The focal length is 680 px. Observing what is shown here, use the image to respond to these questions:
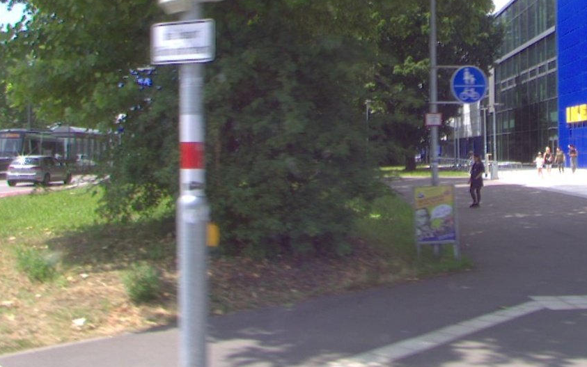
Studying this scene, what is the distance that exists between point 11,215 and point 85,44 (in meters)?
5.45

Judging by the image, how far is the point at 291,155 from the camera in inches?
346

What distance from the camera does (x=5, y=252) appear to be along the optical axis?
383 inches

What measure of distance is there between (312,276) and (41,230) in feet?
16.3

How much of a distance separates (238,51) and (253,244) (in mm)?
2428

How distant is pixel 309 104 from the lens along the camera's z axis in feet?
31.0

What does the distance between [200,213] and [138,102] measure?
1.88 meters

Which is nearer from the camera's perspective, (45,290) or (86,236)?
(45,290)

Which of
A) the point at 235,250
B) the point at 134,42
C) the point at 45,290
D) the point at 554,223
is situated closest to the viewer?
the point at 45,290

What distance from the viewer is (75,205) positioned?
1540 cm

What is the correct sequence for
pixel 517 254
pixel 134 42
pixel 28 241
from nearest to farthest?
pixel 134 42, pixel 28 241, pixel 517 254

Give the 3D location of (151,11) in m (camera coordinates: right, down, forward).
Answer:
(-1.77, -2.11, 8.97)

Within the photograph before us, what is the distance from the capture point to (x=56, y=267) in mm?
7964

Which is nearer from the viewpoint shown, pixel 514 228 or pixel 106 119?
pixel 106 119

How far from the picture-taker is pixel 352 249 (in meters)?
9.75

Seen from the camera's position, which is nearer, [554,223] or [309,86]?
[309,86]

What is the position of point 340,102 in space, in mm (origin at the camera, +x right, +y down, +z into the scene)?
(745, -1221, 10595)

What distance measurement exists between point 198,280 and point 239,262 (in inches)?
30.3

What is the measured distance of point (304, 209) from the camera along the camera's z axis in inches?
353

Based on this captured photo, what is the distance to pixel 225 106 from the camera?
871cm

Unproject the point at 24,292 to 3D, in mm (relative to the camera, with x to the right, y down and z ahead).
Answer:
(-2676, 1053, 7463)

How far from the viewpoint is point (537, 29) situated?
177 ft

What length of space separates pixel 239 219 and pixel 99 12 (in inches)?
119
